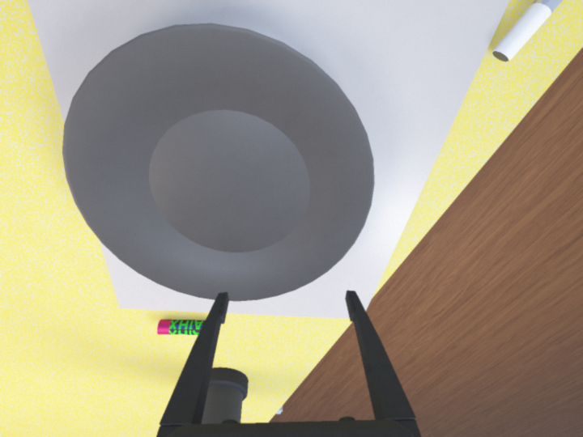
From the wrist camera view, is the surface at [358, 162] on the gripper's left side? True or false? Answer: False
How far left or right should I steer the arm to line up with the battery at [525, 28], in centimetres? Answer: About 16.7 centimeters right, I think.
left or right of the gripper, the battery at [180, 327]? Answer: Hmm, left.
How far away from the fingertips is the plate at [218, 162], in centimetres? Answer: Around 14.1 centimeters, I'd say.
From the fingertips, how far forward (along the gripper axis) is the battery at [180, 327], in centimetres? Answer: It's 10.8 centimeters.
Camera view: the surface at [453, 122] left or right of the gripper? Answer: Going by the photo, right.
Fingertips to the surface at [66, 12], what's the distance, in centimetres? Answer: Looks like 22.9 centimeters.
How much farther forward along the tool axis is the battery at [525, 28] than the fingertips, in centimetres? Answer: About 13.2 centimeters along the axis.
